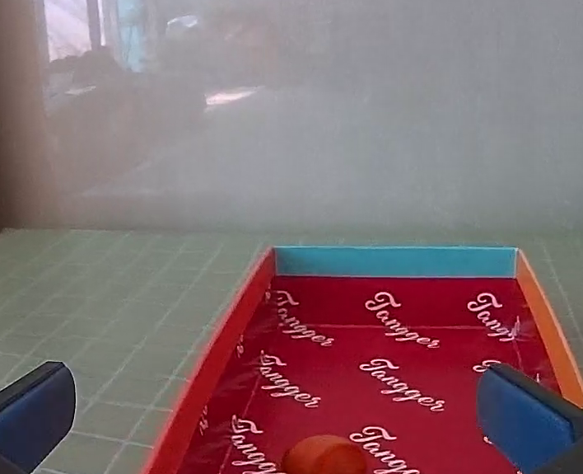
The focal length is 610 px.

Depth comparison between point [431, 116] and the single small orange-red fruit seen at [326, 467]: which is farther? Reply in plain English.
Seen from the camera, of point [431, 116] and the single small orange-red fruit seen at [326, 467] the further one is point [431, 116].
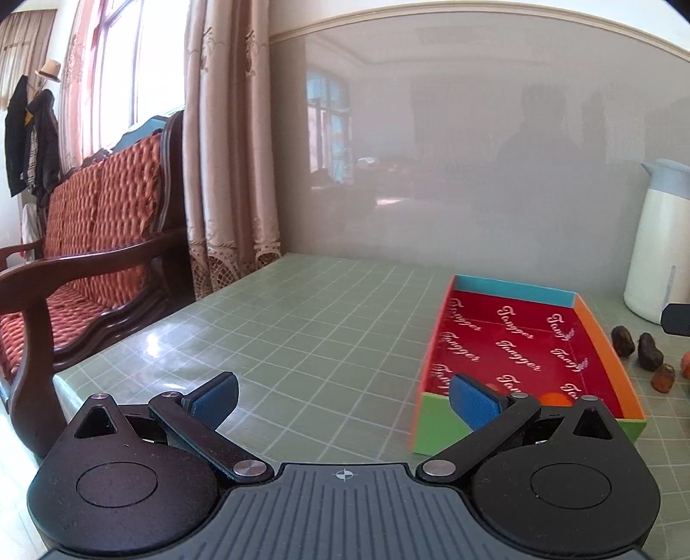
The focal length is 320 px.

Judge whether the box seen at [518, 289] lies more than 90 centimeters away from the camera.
no
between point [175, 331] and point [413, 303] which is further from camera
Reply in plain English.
Of point [175, 331] and point [413, 303], the one farther from the camera is point [413, 303].
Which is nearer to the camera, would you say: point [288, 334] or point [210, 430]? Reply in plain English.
Comparing point [288, 334] with point [210, 430], the nearer to the camera is point [210, 430].
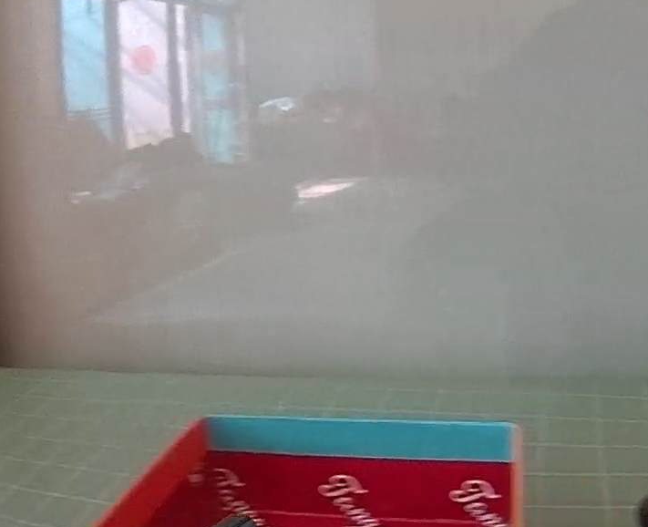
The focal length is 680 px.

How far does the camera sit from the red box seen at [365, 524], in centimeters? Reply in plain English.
The camera's distance to the red box seen at [365, 524] comes out to 33.1 centimeters.
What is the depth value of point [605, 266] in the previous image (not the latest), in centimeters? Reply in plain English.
Point [605, 266] in the previous image (not the latest) has a depth from the camera of 45.6 centimeters.
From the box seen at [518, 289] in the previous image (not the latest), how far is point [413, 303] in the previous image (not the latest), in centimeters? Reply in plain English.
The distance separating the box seen at [518, 289] in the previous image (not the latest) and point [413, 303] in the previous image (not the latest) is roughly 14.7 centimeters.
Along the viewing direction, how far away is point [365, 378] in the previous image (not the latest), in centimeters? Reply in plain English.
The depth at point [365, 378] in the previous image (not the latest) is 29.0 centimeters.
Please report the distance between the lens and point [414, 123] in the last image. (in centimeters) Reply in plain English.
Measured from the camera, point [414, 123] in the last image is 51.5 centimeters away.
